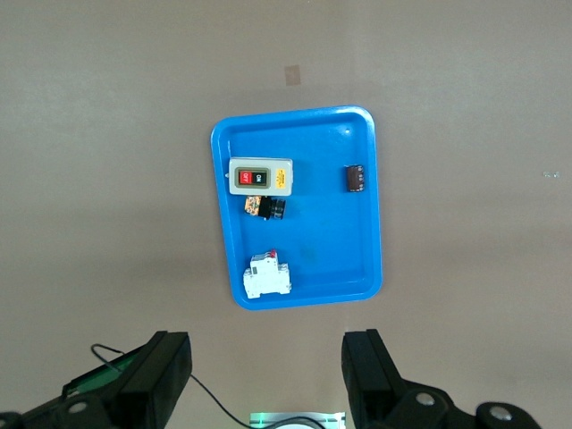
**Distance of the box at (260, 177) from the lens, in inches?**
21.2 in, roughly.

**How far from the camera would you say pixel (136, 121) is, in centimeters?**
Maybe 56.9 cm.

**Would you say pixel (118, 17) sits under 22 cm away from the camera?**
No

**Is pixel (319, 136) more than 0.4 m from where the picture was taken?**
Yes

